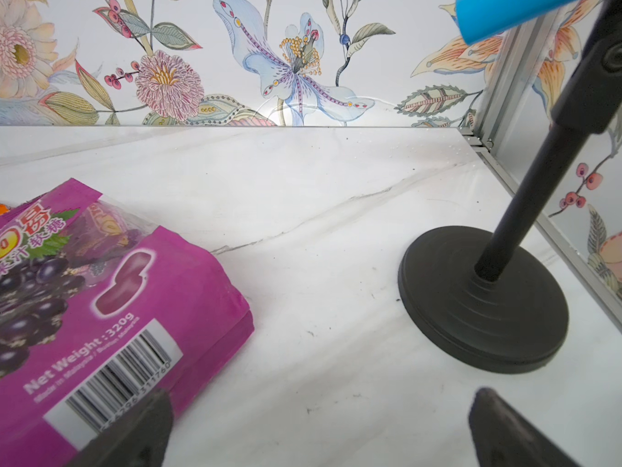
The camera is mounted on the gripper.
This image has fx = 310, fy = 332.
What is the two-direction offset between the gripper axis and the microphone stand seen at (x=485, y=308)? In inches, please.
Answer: To line the gripper up with the microphone stand seen at (x=485, y=308) in its own frame, it should move 4.5 in right and 2.1 in down.
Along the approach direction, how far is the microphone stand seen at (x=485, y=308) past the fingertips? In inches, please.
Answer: Counting only the direction the gripper points, the microphone stand seen at (x=485, y=308) is ahead of the jaw tips by 4.3 in.
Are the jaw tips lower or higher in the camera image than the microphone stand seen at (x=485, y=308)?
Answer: The jaw tips are lower in the camera image.
